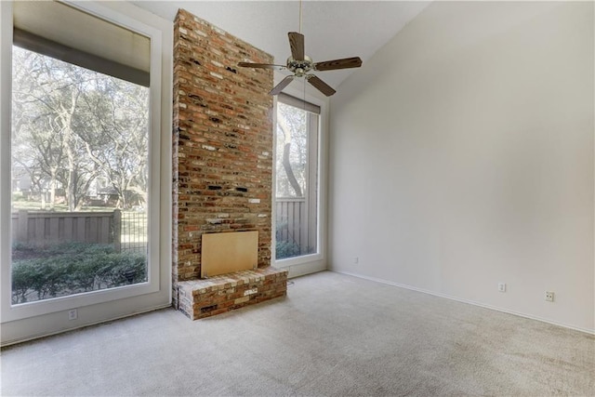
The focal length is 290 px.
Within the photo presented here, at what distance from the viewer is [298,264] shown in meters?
5.11

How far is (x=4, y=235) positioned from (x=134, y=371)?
1.70 m

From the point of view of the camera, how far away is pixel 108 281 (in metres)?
3.16

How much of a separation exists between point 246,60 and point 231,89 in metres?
0.52

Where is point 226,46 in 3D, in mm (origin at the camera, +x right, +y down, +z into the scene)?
(-977, -2095, 3949)

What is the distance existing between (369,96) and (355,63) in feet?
8.39

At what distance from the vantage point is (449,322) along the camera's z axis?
3.26 meters

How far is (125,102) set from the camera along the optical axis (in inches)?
128

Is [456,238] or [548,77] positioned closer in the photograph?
[548,77]

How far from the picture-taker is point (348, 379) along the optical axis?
7.11ft

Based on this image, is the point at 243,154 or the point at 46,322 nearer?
the point at 46,322

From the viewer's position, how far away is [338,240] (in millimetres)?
5457

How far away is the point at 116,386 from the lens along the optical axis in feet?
6.71

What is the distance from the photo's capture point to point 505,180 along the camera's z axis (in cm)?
356

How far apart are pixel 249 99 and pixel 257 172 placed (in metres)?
1.07

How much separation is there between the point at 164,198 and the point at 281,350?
87.8 inches

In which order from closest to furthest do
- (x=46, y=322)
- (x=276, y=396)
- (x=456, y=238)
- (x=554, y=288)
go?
(x=276, y=396) → (x=46, y=322) → (x=554, y=288) → (x=456, y=238)

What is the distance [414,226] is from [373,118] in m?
1.93

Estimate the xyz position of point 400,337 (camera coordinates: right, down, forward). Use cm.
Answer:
(102, 138, 285)

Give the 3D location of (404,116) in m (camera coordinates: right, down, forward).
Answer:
(1.69, -1.29, 4.52)

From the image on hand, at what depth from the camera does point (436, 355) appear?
2527 millimetres

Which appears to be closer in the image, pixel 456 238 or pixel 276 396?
pixel 276 396

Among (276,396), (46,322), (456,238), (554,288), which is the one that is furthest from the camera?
(456,238)
